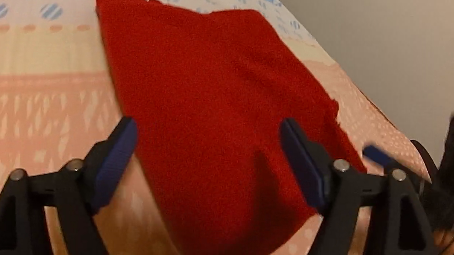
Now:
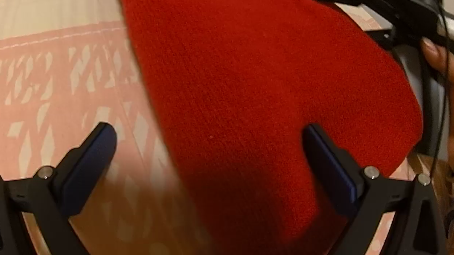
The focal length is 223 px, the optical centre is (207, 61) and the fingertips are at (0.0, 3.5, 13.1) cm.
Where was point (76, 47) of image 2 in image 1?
[86, 91]
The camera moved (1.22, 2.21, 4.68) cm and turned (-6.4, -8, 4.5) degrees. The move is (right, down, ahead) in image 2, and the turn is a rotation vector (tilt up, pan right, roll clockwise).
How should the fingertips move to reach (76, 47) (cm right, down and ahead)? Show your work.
In image 1: (86, 91)
Lens distortion: large, but it mostly cancels out here
With the camera's turn undone = (86, 91) rotated by (6.4, 8, -4.5) degrees = (126, 72)
Disparity in x = 126 − 76 = 50 px
Pixels from centre = 126 − 207 = -81 px
Depth = (focal length × move right − pixels from centre × move ahead) / disparity = (223 × 1.22 − (-81) × 4.68) / 50 = (272.06 − (-379.08)) / 50 = 651.14 / 50 = 13.0 cm
Right of the camera ≈ -8.7 cm
Down from the camera ≈ -0.9 cm
Offset = (right, down, depth) − fingertips = (-8.7, -0.9, 13.0) − (0.0, 3.5, 13.1) = (-8.7, -4.4, -0.1) cm
Between the fingers? no
